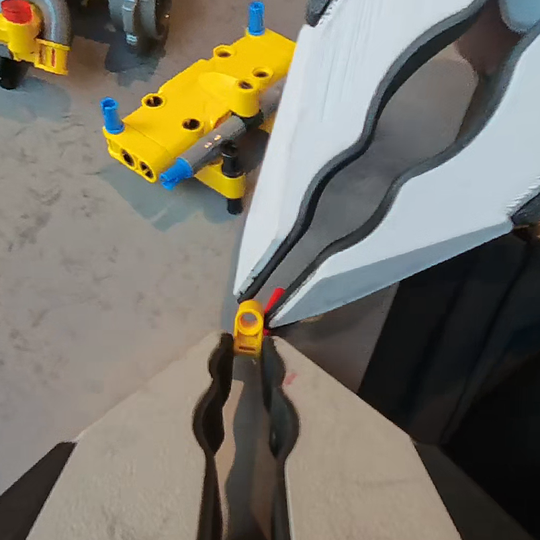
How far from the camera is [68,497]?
0.252ft

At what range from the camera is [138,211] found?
0.587 ft

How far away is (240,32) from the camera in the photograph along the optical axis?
236 millimetres

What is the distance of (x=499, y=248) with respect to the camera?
31.9 centimetres

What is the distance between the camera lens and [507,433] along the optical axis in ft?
0.717

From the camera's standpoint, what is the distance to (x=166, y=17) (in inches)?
8.60

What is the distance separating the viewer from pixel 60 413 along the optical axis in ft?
0.449
